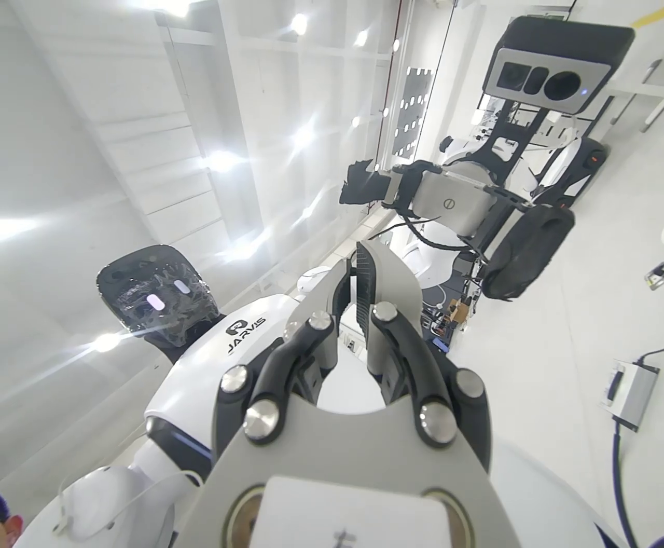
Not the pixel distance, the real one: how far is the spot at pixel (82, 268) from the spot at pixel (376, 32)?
7.96 metres
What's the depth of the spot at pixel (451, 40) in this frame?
6.14 metres
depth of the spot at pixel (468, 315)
4.40 metres
